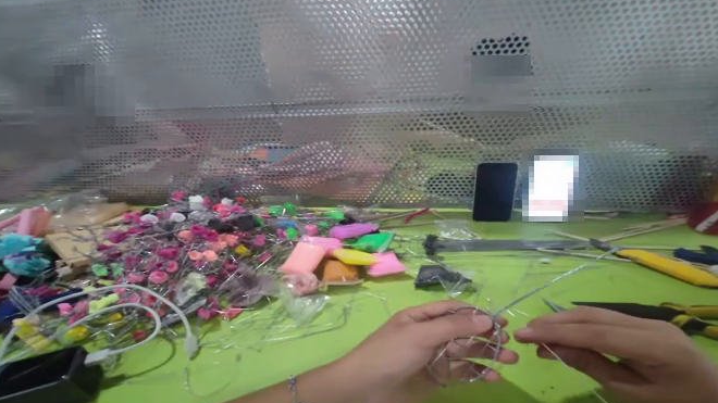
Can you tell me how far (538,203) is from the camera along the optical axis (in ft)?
2.050

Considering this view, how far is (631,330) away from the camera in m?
0.200

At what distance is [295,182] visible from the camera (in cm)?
87.3

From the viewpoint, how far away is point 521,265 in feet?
1.628

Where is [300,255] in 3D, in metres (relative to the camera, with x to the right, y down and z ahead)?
(-0.087, 0.107, 0.502)

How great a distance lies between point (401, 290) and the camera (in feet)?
1.468

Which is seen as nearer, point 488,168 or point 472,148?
point 488,168

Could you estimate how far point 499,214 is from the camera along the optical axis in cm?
64.0

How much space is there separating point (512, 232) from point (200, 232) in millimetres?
515

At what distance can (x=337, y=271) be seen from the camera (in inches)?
18.82

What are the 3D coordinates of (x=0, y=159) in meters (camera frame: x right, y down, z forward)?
(-1.303, -0.199, 1.307)

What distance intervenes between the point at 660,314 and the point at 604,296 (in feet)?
0.195

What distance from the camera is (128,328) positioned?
0.401m

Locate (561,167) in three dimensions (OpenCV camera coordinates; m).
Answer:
(0.344, -0.076, 0.586)

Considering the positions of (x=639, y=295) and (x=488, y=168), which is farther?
(x=488, y=168)

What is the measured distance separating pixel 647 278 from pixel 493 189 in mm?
290

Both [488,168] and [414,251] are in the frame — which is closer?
[414,251]

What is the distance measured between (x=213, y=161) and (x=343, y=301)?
0.783 meters

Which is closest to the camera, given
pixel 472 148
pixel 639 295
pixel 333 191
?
pixel 639 295

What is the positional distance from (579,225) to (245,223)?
0.591m

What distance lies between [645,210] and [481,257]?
397 millimetres

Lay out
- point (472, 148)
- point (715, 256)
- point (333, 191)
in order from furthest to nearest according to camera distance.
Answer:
point (472, 148) > point (333, 191) > point (715, 256)

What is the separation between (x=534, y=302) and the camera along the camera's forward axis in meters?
0.408
